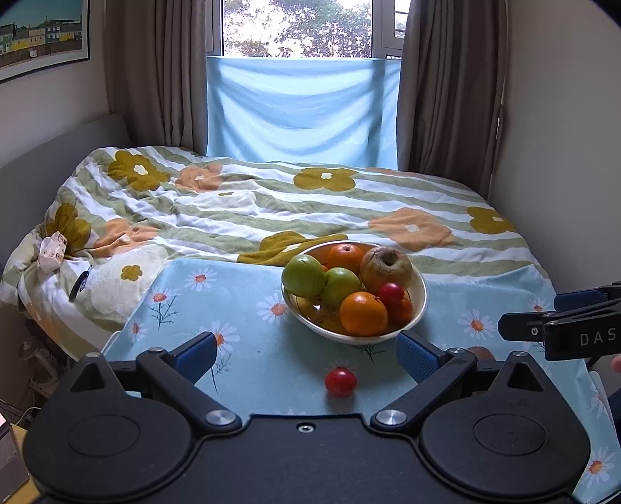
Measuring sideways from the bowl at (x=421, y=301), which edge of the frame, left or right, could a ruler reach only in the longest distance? left
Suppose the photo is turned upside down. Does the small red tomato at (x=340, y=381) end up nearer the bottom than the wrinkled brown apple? no
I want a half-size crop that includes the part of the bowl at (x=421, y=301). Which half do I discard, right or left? left
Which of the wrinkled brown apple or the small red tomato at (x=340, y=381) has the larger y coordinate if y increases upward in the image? the wrinkled brown apple
